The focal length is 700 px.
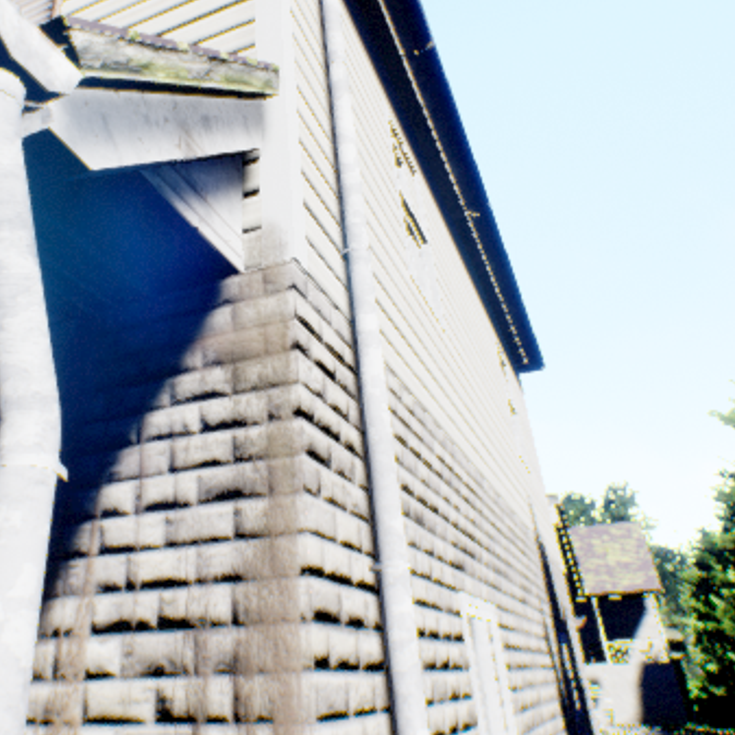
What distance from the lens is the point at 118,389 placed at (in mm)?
2548

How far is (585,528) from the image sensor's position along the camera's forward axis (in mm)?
50714

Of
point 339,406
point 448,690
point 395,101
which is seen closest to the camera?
point 339,406

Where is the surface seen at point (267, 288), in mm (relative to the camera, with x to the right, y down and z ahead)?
(-372, -289, 2494)

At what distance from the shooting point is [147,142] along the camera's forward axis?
1799mm

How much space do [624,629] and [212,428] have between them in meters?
48.5

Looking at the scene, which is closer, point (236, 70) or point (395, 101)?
point (236, 70)

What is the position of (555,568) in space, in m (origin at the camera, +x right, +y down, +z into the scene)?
(2.41, 2.59, 10.43)

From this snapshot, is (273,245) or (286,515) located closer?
(286,515)

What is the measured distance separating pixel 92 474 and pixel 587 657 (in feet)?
159

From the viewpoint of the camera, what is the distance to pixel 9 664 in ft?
3.47

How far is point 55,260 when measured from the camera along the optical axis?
2332 mm

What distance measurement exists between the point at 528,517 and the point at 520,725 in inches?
150

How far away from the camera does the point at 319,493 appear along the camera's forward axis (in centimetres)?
232

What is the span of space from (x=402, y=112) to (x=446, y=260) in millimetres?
1477

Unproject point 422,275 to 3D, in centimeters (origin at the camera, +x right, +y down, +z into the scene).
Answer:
(41, -77, 576)

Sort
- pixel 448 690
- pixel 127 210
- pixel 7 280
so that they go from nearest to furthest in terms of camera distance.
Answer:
pixel 7 280 → pixel 127 210 → pixel 448 690

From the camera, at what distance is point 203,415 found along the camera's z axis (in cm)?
240

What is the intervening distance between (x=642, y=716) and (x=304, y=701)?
4604 cm

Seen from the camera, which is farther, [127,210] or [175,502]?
[175,502]

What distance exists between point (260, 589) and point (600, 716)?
4613 centimetres

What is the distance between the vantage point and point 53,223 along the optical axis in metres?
2.12

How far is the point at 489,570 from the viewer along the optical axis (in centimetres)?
518
